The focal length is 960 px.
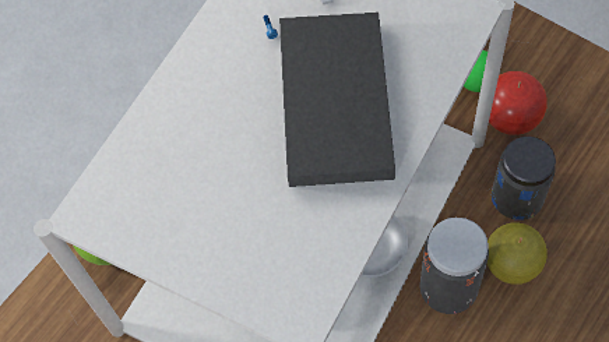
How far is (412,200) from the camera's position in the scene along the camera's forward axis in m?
1.21

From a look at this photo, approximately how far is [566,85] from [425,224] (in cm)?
29.3

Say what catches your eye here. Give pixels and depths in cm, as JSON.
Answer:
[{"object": "box", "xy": [335, 99], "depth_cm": 92.7}, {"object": "jar", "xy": [523, 177], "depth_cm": 110.9}]

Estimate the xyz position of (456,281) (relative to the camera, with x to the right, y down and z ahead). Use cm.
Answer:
(16.8, 12.2, 104.6)

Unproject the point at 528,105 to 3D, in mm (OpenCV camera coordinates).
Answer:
(285, -84, 1198)

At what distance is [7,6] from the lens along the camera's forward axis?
220.4 cm

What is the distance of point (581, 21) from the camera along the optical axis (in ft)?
6.90

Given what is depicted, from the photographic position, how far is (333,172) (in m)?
0.89

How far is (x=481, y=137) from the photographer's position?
4.034ft

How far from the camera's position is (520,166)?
111.6cm

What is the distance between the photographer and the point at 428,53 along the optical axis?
3.192ft

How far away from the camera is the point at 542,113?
1.22m
